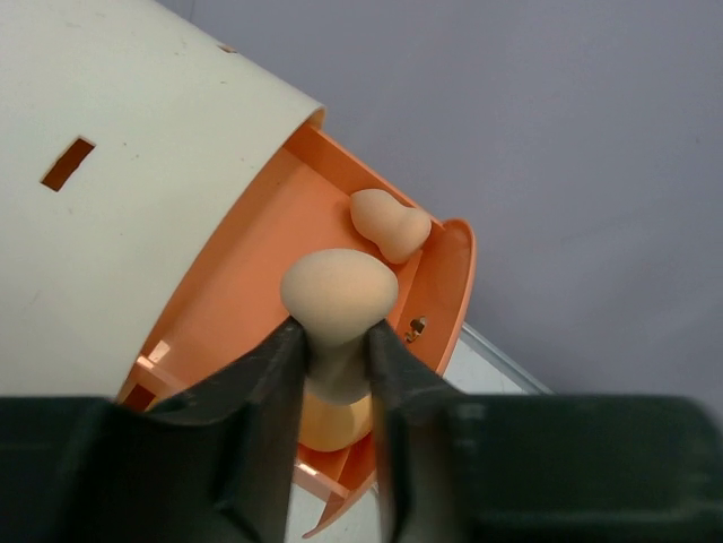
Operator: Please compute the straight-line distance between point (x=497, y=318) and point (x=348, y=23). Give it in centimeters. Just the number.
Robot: 39
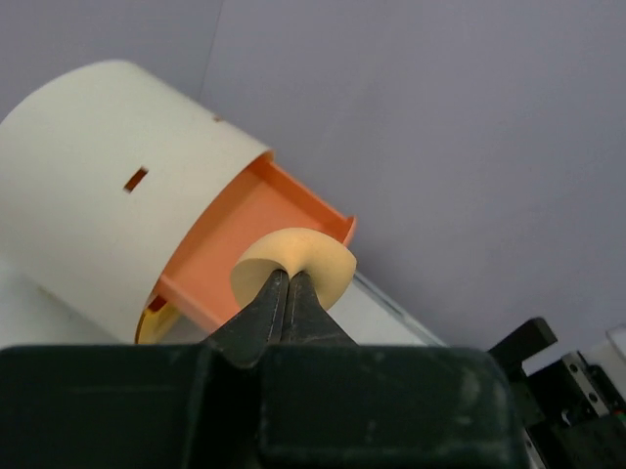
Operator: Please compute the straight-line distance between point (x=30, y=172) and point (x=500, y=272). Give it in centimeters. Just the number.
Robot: 59
